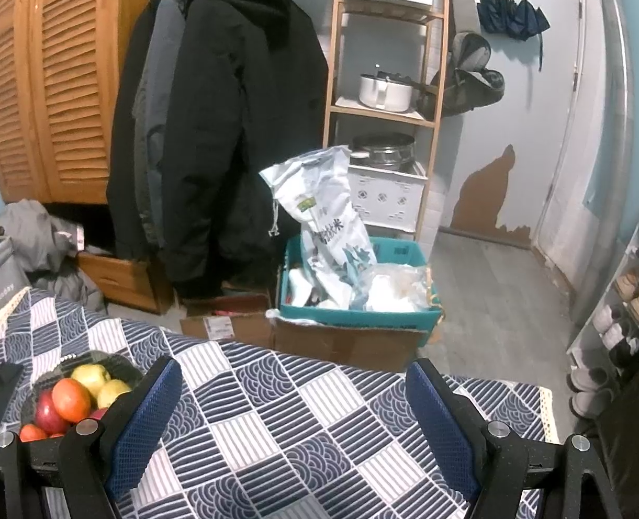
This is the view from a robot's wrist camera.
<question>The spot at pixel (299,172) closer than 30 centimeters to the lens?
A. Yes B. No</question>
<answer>B. No</answer>
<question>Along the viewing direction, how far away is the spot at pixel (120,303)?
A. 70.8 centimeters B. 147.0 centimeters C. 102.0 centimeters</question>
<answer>C. 102.0 centimeters</answer>
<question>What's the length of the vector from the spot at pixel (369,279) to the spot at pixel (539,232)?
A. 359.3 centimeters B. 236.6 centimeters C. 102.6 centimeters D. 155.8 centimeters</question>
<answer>D. 155.8 centimeters</answer>
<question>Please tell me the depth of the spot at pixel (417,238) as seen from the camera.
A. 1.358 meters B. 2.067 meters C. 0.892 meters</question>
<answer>C. 0.892 meters</answer>
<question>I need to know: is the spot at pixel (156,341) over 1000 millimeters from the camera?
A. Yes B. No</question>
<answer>B. No</answer>
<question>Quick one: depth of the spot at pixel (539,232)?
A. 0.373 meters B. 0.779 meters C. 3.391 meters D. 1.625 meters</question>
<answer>D. 1.625 meters</answer>
